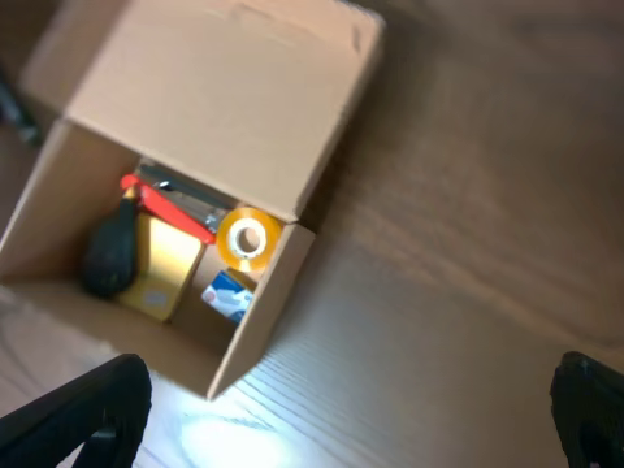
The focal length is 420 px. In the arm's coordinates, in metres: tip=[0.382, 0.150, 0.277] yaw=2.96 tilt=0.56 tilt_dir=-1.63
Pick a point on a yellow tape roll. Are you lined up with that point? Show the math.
Yellow tape roll: pixel (246, 251)
Spot straight below the gripper: (369, 312)
Gap right in the image ≈ -0.109 m
Gap up in the image ≈ 0.054 m
Image right, in the arm's axes = (cos(yaw), sin(yaw)) = (cos(2.96), sin(2.96)) = (-0.984, 0.181)
Image up, in the arm's axes = (-sin(yaw), cos(yaw)) = (-0.181, -0.984)
Move = gap right × image right + gap up × image up = -0.109 × (-0.984, 0.181) + 0.054 × (-0.181, -0.984) = (0.097, -0.073) m
Target = tip + move = (0.382, 0.150) + (0.097, -0.073) = (0.479, 0.077) m
Distance to move = √(0.097² + (-0.073)²) = 0.121 m
Lined up (within 0.02 m)? 0.121 ≥ 0.02, so no
